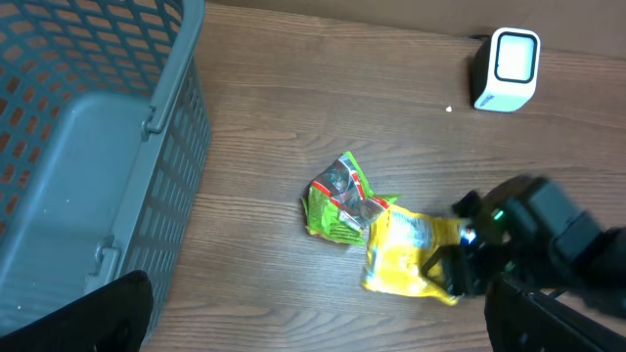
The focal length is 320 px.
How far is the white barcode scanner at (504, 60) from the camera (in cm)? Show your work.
Actual size ≈ 14.1 cm
Endpoints: (500, 110), (508, 28)
Size in the image = √((508 − 500)² + (110 − 28)²) = 82 px
Depth = focal length × actual size / size in the image = 320 × 14.1 / 82 = 55.0 cm
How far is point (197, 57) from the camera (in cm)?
57.8
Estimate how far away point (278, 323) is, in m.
0.466
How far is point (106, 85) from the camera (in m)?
0.489
